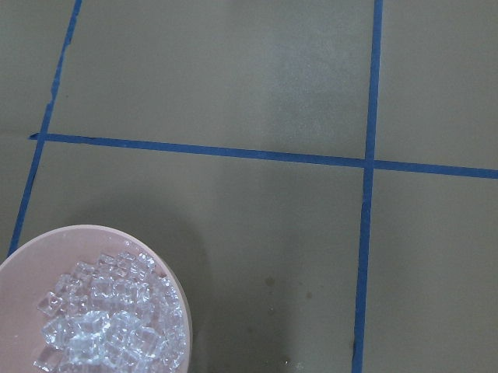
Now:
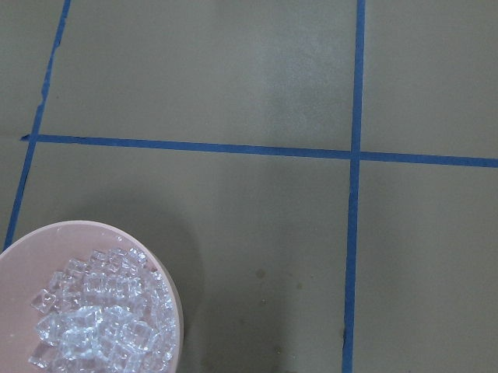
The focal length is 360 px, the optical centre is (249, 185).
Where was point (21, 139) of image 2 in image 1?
[29, 138]
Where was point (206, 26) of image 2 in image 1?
[219, 28]
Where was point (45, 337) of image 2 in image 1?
[51, 341]
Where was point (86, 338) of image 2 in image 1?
[94, 344]
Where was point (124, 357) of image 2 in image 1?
[131, 363]
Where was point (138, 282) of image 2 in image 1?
[147, 288]
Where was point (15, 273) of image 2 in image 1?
[22, 276]
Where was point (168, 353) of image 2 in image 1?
[175, 360]
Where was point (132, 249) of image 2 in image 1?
[141, 254]
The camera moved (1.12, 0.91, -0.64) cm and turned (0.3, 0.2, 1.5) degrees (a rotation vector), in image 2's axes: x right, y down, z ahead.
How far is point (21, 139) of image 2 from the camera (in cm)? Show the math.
Same point in image 1: (29, 138)
Lens distortion: small
With the camera's turn undone = (29, 138) rotated by (-0.3, -0.2, -1.5) degrees = (26, 146)
Shift in y = 146 − 139 = 7 px, too small to triangulate
Depth ≈ 46.7 cm
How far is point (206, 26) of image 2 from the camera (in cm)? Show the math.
Same point in image 1: (219, 28)
Lens distortion: small
With the camera's turn undone = (219, 28) rotated by (-0.3, -0.2, -1.5) degrees = (214, 31)
Shift in x = 214 − 206 = 8 px, too small to triangulate
Depth ≈ 47.5 cm
